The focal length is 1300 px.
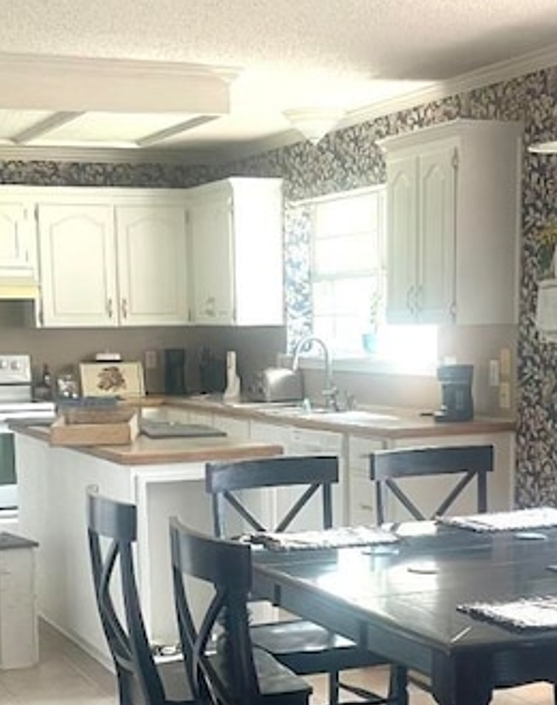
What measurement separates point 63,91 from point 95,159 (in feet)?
9.66

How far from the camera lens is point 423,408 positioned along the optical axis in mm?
6404

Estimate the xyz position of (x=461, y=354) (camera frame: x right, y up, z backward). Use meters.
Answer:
(0.83, -0.01, -5.97)

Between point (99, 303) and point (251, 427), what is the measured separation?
2.05 metres

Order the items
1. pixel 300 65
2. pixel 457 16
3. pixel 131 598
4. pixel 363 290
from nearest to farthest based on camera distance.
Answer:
pixel 131 598 < pixel 457 16 < pixel 300 65 < pixel 363 290

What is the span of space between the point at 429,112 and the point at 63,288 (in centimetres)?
297

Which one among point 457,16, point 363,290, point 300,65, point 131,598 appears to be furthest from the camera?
point 363,290

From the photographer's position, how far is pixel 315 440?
19.8 feet

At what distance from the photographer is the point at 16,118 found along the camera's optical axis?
6.26m

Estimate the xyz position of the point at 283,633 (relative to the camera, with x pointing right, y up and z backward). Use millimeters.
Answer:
(16, -845, -3862)

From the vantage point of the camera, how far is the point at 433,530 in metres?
3.78

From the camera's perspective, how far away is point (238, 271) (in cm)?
781

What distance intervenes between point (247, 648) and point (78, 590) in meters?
2.87

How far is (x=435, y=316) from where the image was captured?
5.74 meters

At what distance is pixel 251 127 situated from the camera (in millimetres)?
7494

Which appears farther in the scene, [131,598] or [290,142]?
[290,142]

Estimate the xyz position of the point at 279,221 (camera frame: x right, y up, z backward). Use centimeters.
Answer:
(1, 77, -792)

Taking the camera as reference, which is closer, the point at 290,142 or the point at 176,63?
the point at 176,63

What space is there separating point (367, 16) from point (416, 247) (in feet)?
4.47

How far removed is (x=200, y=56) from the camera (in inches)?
216

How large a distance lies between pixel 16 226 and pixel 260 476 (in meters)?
4.38

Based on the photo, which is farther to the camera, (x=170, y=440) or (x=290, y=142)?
(x=290, y=142)

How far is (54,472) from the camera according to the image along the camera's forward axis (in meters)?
5.67
